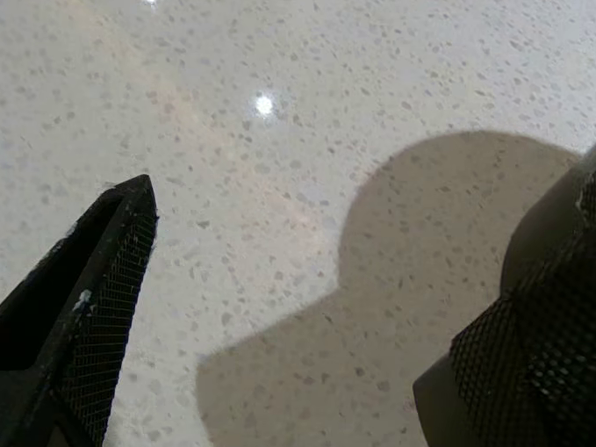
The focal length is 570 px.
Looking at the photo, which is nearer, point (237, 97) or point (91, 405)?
point (91, 405)

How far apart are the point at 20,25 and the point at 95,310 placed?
0.702ft

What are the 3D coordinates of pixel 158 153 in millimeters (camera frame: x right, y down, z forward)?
(-54, -27, 220)

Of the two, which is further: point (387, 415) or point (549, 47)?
point (549, 47)

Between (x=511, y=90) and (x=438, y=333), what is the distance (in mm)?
122

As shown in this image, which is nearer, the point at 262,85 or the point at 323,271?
the point at 323,271

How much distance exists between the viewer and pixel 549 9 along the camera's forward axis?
0.276 meters

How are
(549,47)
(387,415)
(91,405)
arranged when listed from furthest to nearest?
(549,47) → (387,415) → (91,405)

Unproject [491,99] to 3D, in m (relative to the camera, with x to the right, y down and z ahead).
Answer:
(0.085, -0.055, 0.246)

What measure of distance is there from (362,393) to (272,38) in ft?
0.523

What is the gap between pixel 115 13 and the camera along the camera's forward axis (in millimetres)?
252

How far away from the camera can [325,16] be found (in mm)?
263

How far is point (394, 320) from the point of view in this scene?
0.632 ft

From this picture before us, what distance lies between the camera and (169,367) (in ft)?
0.594

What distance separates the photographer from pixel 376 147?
0.230 metres

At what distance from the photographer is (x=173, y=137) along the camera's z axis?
22.5 cm

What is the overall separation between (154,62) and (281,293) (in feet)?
0.383

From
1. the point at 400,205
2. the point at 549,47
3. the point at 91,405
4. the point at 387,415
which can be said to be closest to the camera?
the point at 91,405

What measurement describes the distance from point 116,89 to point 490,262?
0.163 meters

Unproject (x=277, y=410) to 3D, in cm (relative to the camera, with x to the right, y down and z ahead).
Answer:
(-0.6, 5.8, 17.6)

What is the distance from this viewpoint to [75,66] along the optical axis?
0.237 m

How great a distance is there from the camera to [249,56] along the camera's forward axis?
24.8 centimetres
